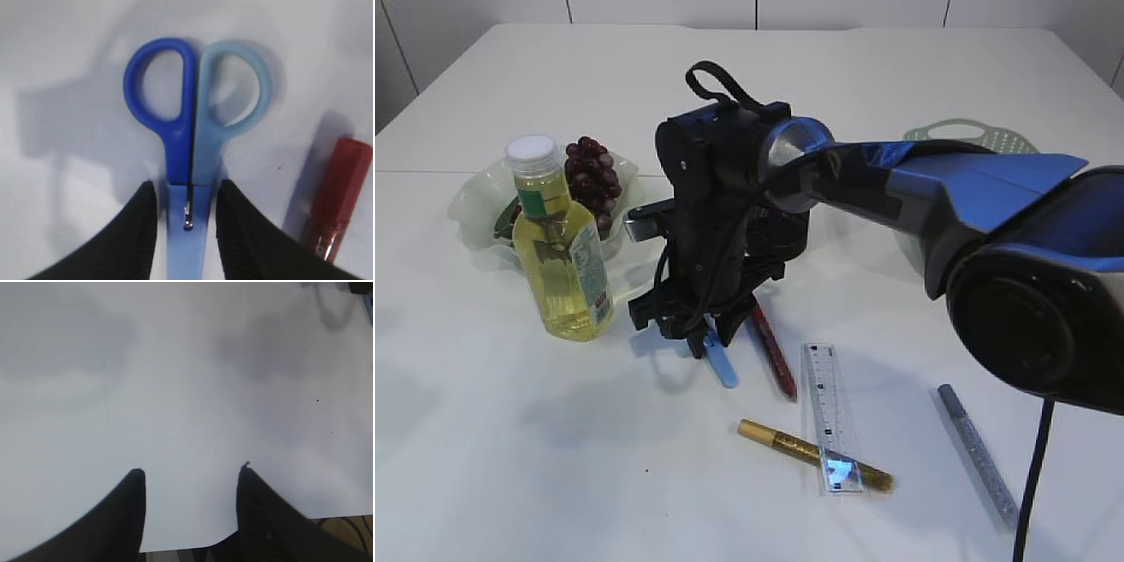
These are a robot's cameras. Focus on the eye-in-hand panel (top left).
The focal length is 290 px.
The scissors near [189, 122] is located 1.3 inches from the end effector's fingertips.
